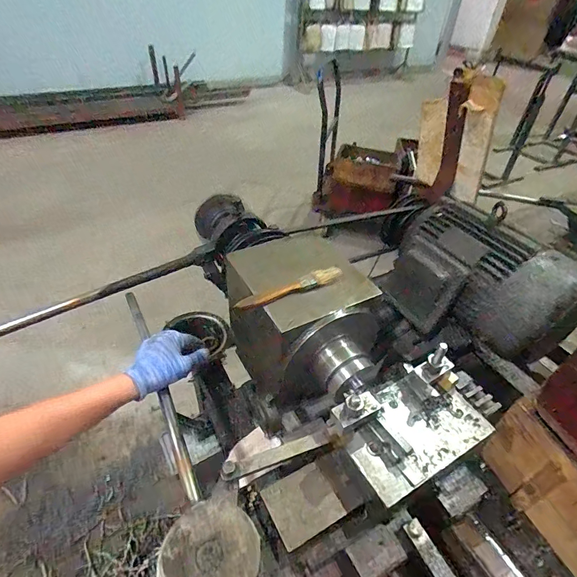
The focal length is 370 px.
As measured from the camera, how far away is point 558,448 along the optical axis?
0.49m

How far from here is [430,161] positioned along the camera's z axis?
3.424ft

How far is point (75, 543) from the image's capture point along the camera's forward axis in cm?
110.4

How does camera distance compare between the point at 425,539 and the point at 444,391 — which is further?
the point at 444,391

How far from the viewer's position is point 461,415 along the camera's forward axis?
0.47 meters

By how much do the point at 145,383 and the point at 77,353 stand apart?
227mm

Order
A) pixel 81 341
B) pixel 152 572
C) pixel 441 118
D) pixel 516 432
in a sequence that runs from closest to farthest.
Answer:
pixel 516 432, pixel 81 341, pixel 441 118, pixel 152 572

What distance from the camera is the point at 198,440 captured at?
2.280 feet

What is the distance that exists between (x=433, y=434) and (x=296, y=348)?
0.20 m

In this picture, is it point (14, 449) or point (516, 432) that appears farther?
point (516, 432)

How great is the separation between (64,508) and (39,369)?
0.84 metres

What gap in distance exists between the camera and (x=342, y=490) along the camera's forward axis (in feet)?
1.41

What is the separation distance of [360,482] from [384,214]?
0.52m

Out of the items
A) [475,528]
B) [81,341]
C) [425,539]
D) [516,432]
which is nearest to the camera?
[425,539]

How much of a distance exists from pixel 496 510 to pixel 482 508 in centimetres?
2.0

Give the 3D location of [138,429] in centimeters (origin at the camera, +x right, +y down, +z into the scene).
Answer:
(-57.2, 53.6, 141.3)

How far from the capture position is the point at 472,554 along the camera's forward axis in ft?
1.43

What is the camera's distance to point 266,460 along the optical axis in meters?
0.44

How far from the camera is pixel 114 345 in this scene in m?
0.67

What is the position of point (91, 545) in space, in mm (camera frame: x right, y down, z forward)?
(-588, 765, 1104)

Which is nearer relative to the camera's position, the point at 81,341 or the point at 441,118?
the point at 81,341

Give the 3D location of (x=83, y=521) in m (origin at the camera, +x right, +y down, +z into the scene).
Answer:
(-0.635, 0.722, 1.149)

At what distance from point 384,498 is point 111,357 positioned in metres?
0.52
